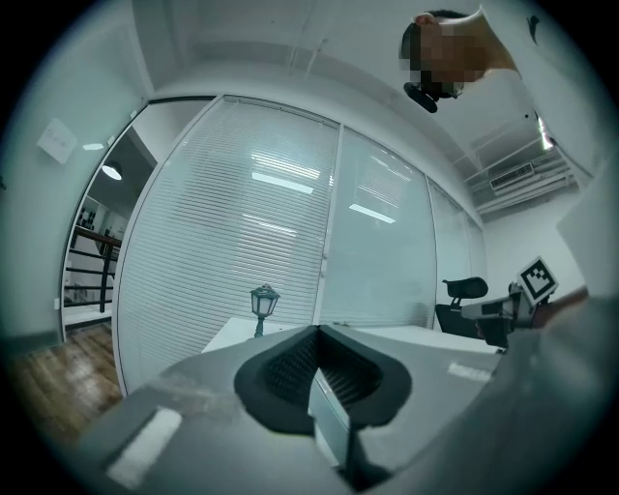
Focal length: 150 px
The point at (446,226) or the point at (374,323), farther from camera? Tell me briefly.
The point at (446,226) is the more distant one.
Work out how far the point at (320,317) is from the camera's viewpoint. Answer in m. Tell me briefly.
0.695 meters.
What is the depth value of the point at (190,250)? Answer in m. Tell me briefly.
About 0.566 meters from the camera.
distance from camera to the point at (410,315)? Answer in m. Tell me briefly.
It's roughly 0.876 meters from the lens.
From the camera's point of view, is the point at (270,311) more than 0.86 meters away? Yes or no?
no
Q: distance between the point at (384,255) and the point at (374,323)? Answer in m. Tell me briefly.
Just about 0.425 meters.
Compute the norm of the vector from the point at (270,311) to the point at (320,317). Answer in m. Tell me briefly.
0.408 meters or so.
